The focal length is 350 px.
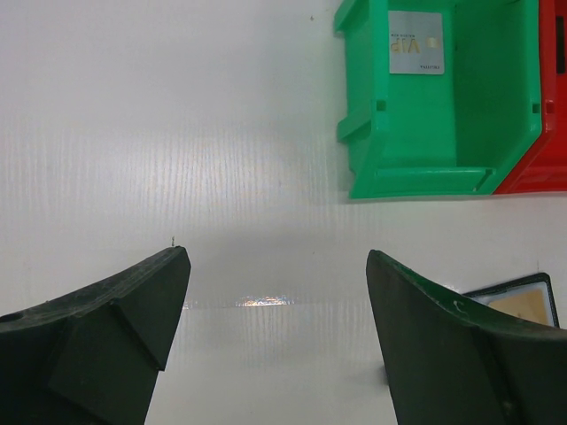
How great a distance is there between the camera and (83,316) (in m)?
0.075

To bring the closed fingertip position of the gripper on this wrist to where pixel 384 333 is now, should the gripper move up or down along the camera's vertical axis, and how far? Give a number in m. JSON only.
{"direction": "down", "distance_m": 0.025}

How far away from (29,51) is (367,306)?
1.068ft

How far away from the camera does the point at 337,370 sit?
0.288m

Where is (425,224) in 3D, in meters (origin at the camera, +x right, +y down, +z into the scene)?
(0.120, 0.007, 0.301)

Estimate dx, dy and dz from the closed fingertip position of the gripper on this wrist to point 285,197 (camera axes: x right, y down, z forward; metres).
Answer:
(0.003, -0.031, 0.132)

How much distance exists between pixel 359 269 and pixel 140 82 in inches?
9.00

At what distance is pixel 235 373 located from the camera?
0.275m

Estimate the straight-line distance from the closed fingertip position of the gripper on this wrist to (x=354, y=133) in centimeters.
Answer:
13.7

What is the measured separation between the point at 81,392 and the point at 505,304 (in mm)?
331

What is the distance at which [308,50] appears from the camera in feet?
0.931

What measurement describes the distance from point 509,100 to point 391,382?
22.6 cm

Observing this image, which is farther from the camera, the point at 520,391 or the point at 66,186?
the point at 66,186

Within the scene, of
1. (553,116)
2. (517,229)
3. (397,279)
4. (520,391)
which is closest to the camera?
(520,391)

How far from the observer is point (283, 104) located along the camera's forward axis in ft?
0.920

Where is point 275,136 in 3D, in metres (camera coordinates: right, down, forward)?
(-0.009, -0.064, 0.280)

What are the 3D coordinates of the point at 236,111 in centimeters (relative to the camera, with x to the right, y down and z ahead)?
(-4.1, -8.3, 27.5)

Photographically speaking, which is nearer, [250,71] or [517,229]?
[250,71]

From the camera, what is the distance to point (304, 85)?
0.929 feet

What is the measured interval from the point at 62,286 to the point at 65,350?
225mm

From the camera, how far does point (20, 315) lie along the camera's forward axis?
0.075 m

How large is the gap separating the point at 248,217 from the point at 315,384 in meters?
0.149

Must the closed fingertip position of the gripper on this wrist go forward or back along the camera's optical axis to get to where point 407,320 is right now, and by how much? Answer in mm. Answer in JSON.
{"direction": "back", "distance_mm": 52}

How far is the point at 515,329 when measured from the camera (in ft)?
0.214

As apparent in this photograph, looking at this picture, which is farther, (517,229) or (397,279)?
(517,229)

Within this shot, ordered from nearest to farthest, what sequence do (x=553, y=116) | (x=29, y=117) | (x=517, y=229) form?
(x=553, y=116) < (x=29, y=117) < (x=517, y=229)

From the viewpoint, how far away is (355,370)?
291mm
